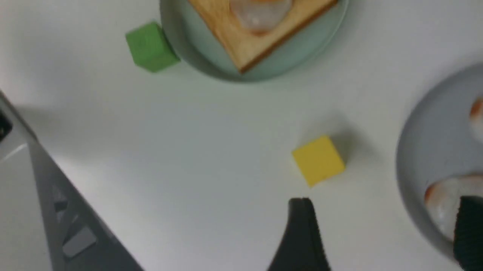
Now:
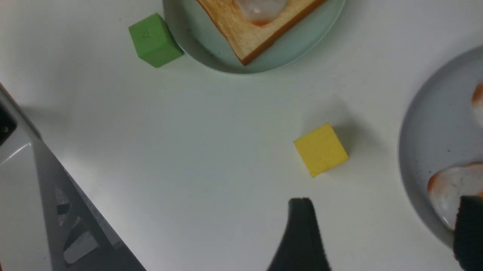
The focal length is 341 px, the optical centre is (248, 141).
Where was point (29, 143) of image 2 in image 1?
[25, 145]
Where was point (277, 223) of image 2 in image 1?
[274, 231]
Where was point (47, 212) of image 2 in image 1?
[45, 213]
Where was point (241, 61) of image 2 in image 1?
[239, 70]
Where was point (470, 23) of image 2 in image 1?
[470, 34]
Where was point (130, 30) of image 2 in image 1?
[126, 37]
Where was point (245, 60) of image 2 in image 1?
[242, 69]
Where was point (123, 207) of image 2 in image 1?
[122, 213]
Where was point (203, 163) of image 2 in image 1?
[201, 171]
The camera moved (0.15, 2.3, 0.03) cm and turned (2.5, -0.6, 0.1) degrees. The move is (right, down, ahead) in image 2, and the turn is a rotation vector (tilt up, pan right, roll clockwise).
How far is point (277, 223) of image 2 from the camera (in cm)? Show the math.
Same point in image 1: (274, 231)
Lens distortion: small
With the camera's turn undone = (274, 231) rotated by (-2.5, 0.6, -0.1) degrees = (278, 247)
Parallax in y = 247 - 223 = 24 px
Pixels from centre = 247 - 141 = 106 px
Depth = (focal length * move down - pixels from centre * move ahead) / parallax = (341 * 2.3 - 106 * 0.03) / 24 = (784.3 - 3.18) / 24 = 781.12 / 24 = 32.5 cm
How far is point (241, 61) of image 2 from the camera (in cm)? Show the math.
Same point in image 1: (239, 70)
Lens distortion: small
With the camera's turn undone = (239, 70) rotated by (-2.5, 0.6, -0.1) degrees = (243, 85)
Parallax in y = 85 - 61 = 24 px
Pixels from centre = 85 - 141 = -56 px
Depth = (focal length * move down - pixels from centre * move ahead) / parallax = (341 * 2.3 - (-56) * 0.03) / 24 = (784.3 - (-1.68)) / 24 = 785.98 / 24 = 32.7 cm
